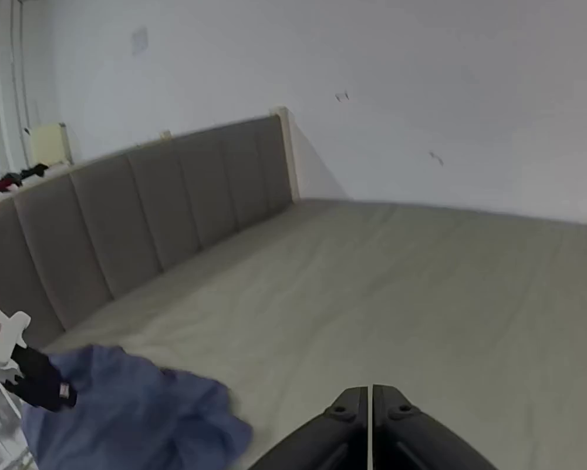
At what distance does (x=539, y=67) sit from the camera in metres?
0.675

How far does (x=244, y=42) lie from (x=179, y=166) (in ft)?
2.325

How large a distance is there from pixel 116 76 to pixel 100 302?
78.84 inches

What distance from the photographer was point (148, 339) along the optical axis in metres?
0.628

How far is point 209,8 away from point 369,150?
105.6 cm

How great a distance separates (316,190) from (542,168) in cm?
84.3

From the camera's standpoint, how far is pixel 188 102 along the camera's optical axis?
1.648 metres

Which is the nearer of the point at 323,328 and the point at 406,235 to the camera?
the point at 323,328

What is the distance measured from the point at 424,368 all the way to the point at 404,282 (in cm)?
24.3

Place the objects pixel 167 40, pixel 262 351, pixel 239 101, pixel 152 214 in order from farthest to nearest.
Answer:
pixel 167 40, pixel 239 101, pixel 152 214, pixel 262 351

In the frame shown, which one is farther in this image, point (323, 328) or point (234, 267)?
point (234, 267)

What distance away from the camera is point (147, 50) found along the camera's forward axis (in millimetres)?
1743

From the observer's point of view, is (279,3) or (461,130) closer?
(461,130)

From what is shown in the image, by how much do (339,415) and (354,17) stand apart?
1.193 m

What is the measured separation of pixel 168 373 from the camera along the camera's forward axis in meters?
0.511

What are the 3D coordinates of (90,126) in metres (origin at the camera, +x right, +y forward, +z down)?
(-1.909, 2.676, -0.987)

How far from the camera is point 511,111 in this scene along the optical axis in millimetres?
777

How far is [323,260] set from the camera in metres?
0.806

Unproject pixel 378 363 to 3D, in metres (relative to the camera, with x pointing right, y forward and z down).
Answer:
(0.120, 0.452, 0.188)

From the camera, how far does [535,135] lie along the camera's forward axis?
75.5 centimetres

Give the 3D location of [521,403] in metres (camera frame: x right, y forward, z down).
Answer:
(0.278, 0.313, 0.214)

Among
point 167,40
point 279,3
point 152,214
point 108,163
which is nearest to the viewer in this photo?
point 108,163

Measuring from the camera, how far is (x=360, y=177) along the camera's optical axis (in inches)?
46.83
